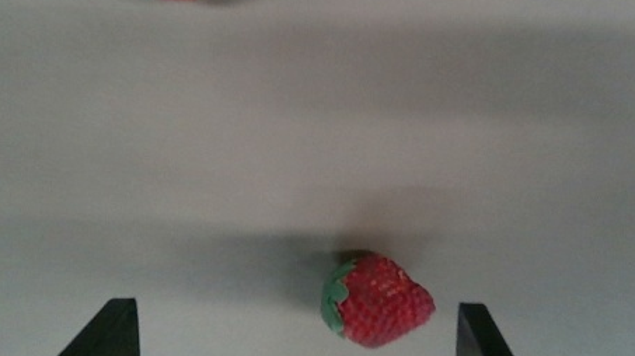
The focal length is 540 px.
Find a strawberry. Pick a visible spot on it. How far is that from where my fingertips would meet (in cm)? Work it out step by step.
Where the fingertips would meet: at (302, 313), depth ≈ 16.4 cm
Strawberry: at (373, 303), depth ≈ 18.8 cm
Ahead = object depth − fingertip depth = 18.8 − 16.4 = 2.4 cm
Right of the fingertips ≈ 2.3 cm
Down from the fingertips ≈ 0.6 cm
Straight-line distance = √(ahead² + right² + down²) = √(2.4² + 2.3² + 0.6²) = 3.4 cm
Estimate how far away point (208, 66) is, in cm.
17.9
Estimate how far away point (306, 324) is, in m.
0.220
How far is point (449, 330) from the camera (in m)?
0.223
